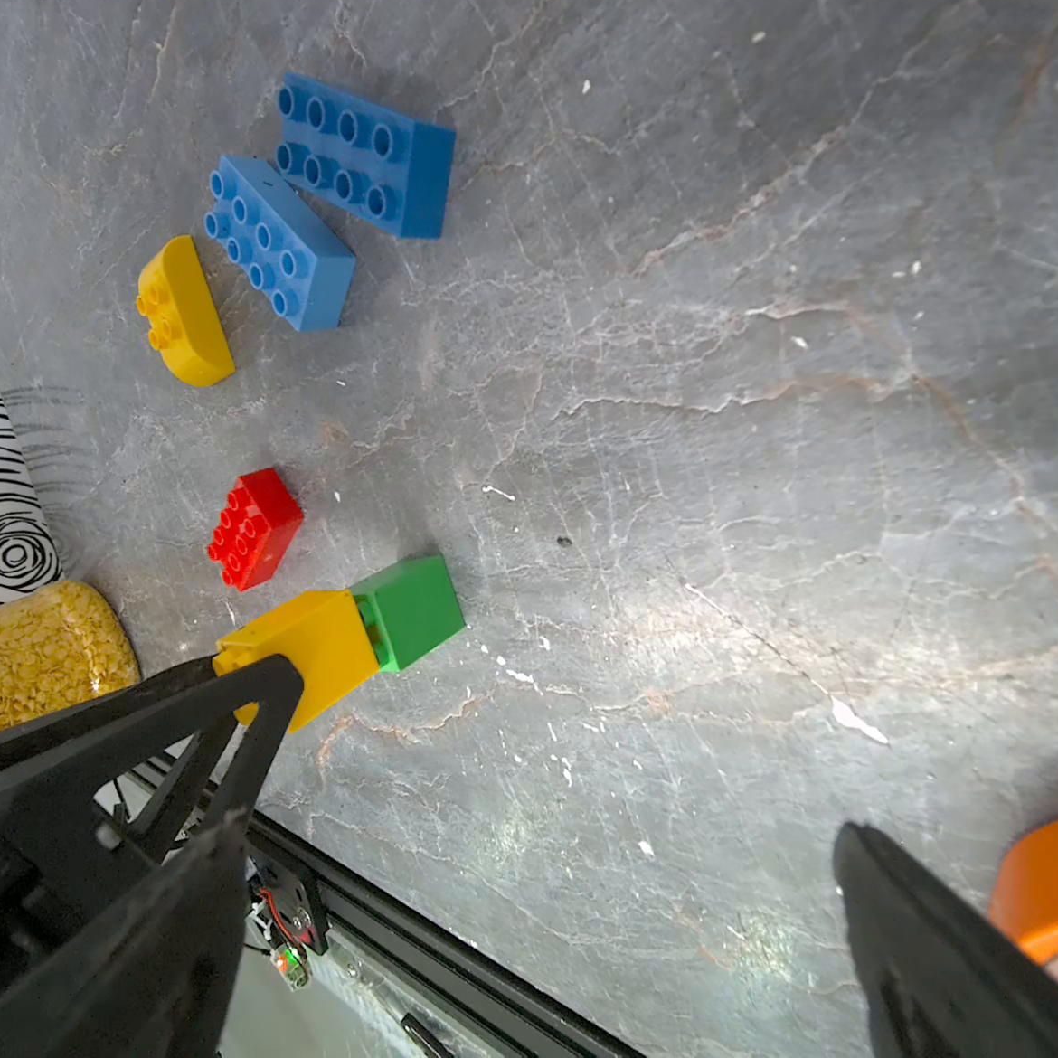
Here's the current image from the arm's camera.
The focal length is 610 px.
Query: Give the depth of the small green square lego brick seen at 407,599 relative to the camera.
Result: Seen from the camera, the small green square lego brick seen at 407,599 lies at a depth of 24.1 centimetres.
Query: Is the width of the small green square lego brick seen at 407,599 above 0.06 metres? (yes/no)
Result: No
